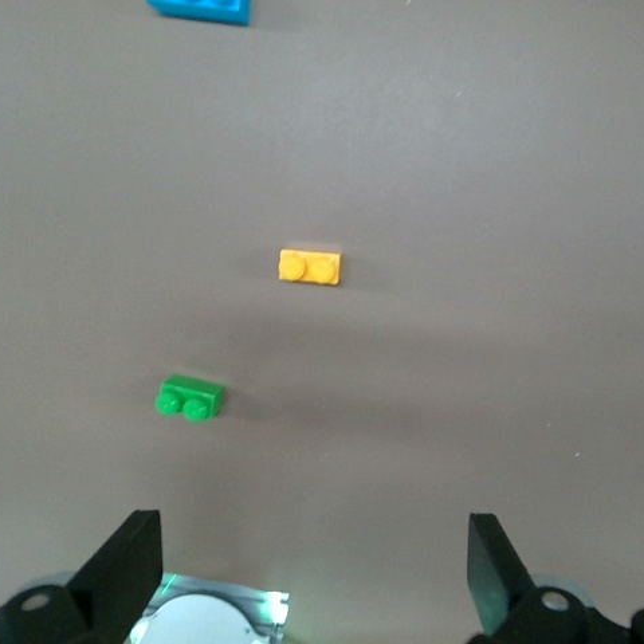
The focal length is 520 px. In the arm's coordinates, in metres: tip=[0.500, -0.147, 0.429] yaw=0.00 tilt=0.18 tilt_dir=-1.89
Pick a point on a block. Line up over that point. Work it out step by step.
Block: pixel (187, 395)
Where the gripper would land: (363, 283)
Offset right in the picture ≈ -0.196 m
Offset up in the picture ≈ -0.117 m
Picture right, in the arm's axes = (cos(yaw), sin(yaw)) = (cos(0.00), sin(0.00)) = (1.000, 0.000)
Picture up, in the arm's axes = (-sin(yaw), cos(yaw)) = (0.000, 1.000)
Move = offset right * picture right + offset up * picture up = -0.196 * (1.000, 0.000) + (-0.117) * (0.000, 1.000) = (-0.196, -0.117) m
Target = tip + move = (0.500, -0.147) + (-0.196, -0.117) = (0.304, -0.264) m
Distance to move = sqrt((-0.196)^2 + (-0.117)^2) = 0.228 m
Lined up before the move (within 0.02 m)? 0.228 >= 0.02, so no
